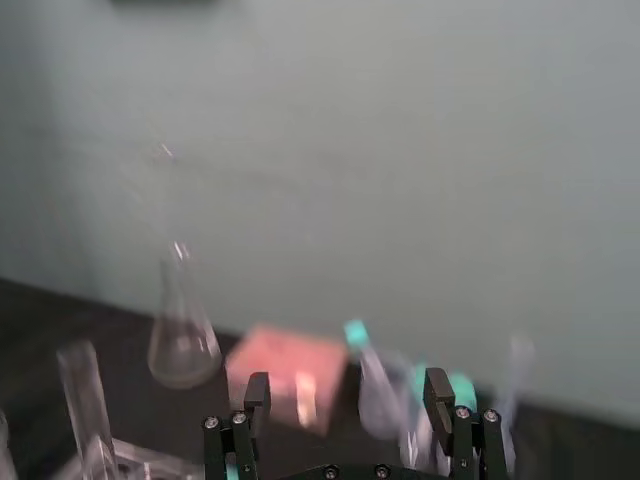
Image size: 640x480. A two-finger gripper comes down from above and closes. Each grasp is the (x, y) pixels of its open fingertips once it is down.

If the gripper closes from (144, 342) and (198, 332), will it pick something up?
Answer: No

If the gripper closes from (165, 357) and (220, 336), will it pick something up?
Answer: Yes

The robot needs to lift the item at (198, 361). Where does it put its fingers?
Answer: [[168, 348], [226, 343]]

